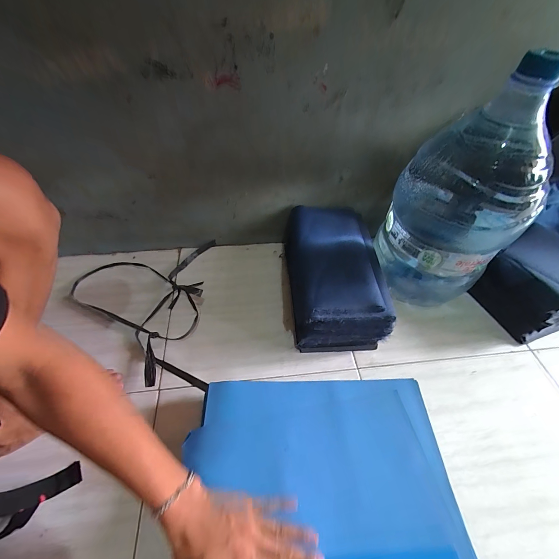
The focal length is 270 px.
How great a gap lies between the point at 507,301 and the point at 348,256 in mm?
364

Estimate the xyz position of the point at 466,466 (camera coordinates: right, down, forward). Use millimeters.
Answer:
(318, 319, 467)

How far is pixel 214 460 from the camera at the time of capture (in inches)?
16.12

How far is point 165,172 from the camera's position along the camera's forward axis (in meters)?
0.61

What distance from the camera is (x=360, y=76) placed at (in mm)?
483

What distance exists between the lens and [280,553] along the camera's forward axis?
1.017 feet

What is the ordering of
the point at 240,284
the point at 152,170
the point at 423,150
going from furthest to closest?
the point at 240,284, the point at 152,170, the point at 423,150

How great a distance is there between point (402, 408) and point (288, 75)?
0.59 metres

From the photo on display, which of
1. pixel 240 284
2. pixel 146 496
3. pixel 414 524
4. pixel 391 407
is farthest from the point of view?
pixel 240 284

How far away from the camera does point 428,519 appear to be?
36.8cm

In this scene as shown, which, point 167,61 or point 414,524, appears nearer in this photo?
point 414,524

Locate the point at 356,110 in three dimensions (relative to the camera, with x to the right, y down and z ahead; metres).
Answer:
(0.152, -0.335, 0.544)

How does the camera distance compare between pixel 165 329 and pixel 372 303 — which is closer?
pixel 372 303

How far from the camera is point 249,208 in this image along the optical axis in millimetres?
707

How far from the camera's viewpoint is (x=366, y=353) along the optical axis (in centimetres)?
59.3

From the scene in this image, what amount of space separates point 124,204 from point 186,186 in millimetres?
155

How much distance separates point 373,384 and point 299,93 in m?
0.54

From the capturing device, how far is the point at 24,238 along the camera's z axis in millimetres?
282

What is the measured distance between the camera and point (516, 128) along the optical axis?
16.15 inches

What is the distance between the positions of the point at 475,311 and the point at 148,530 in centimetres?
78.2

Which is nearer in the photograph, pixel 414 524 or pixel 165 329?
pixel 414 524

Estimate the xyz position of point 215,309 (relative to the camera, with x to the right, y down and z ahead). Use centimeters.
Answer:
(-15.3, 7.1, 65.2)

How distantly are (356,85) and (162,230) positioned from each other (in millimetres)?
540
